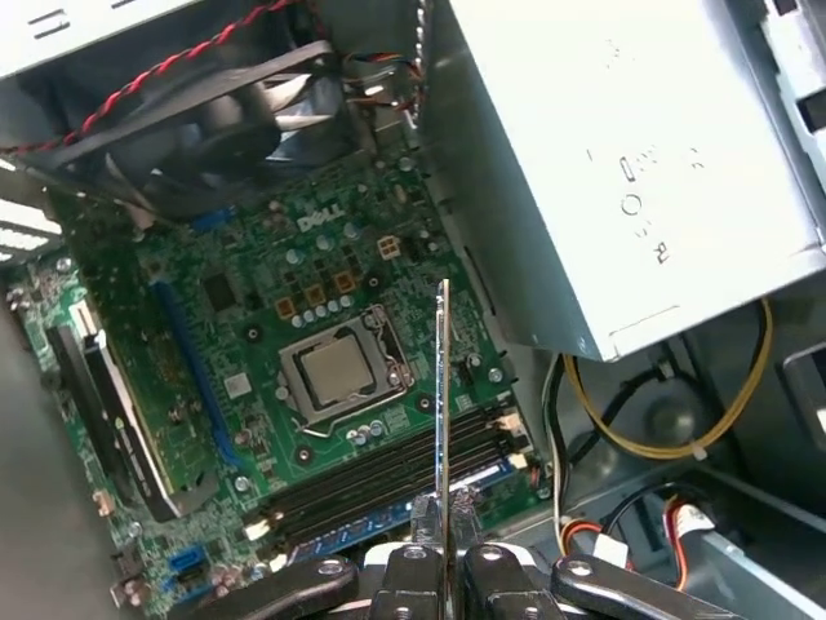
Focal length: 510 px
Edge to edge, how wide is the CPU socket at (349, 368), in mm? 67
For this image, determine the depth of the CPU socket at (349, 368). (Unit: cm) 28.9
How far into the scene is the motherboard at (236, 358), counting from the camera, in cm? 29.4
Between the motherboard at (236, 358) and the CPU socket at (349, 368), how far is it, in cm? 6.6
